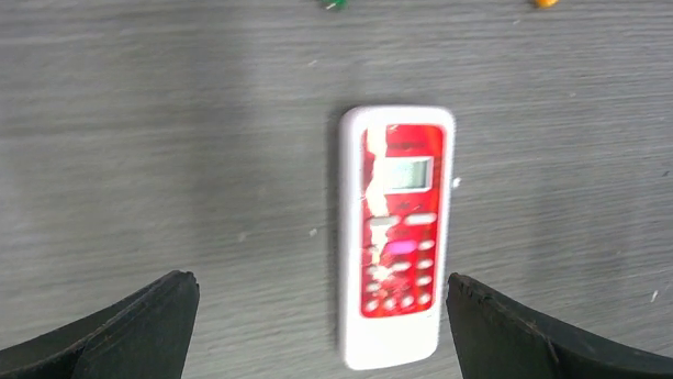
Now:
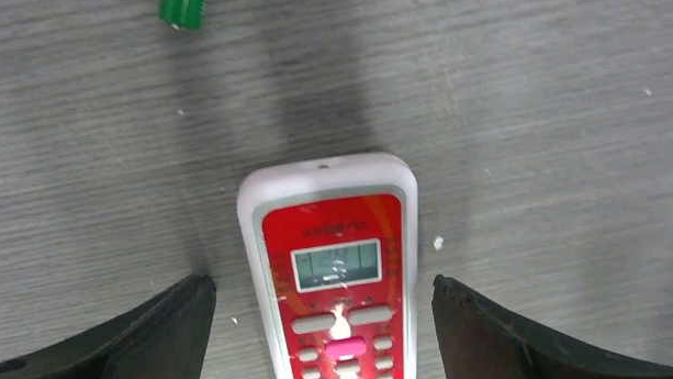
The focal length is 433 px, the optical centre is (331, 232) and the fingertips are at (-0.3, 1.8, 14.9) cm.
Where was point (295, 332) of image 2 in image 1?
[368, 229]
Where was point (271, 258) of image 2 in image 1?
[362, 164]
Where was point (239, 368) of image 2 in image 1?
[307, 280]
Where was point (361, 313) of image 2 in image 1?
[414, 216]
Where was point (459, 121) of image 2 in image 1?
[472, 96]
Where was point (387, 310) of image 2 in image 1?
[431, 215]
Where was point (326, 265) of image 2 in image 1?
[396, 174]
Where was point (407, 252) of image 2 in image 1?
[445, 175]
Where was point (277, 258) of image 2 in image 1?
[366, 164]
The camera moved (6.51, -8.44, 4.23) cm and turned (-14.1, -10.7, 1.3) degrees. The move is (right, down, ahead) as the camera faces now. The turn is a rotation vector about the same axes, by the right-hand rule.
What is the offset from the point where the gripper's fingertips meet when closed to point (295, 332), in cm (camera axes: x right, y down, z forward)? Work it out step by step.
Same point in image 1: (368, 229)
Lens distortion: small
Corrected for the turn = (368, 229) rotated by (14.1, 10.7, -1.3) degrees = (454, 116)
Parallax in y = 116 - 332 = -216 px
Pixels from centre = 116 - 232 = -116 px
Depth = (focal length · move down - pixels from centre · move ahead) / parallax = (433 · (-8.44) - (-116) · 4.23) / (-216) = (-3654.52 - (-490.68)) / (-216) = -3163.84 / (-216) = 14.6 cm
Right of the camera = (x - centre x) · depth / focal length = (295 - 331) · 14.6 / 433 = -1.2 cm
Down from the camera = (y - centre y) · depth / focal length = (332 - 232) · 14.6 / 433 = 3.4 cm
From the fingertips = (right, down, depth) - fingertips = (-1.2, 3.4, 14.6) - (-0.3, 1.8, 14.9) = (-0.9, 1.6, -0.3) cm
Would the fingertips close on that exact spot? yes
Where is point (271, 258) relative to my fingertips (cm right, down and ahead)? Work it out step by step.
Same point in image 1: (362, 164)
Lens distortion: small
Corrected for the turn = (362, 164) rotated by (14.1, 10.7, -1.3) degrees = (448, 42)
Parallax in y = 42 - 258 = -216 px
Pixels from centre = 42 - 232 = -190 px
Depth = (focal length · move down - pixels from centre · move ahead) / parallax = (433 · (-8.44) - (-190) · 4.23) / (-216) = (-3654.52 - (-803.7)) / (-216) = -2850.82 / (-216) = 13.2 cm
Right of the camera = (x - centre x) · depth / focal length = (271 - 331) · 13.2 / 433 = -1.8 cm
Down from the camera = (y - centre y) · depth / focal length = (258 - 232) · 13.2 / 433 = 0.8 cm
From the fingertips = (right, down, depth) - fingertips = (-1.8, 0.8, 13.2) - (-0.3, 1.8, 14.9) = (-1.5, -1.0, -1.7) cm
Would the fingertips close on that exact spot? no
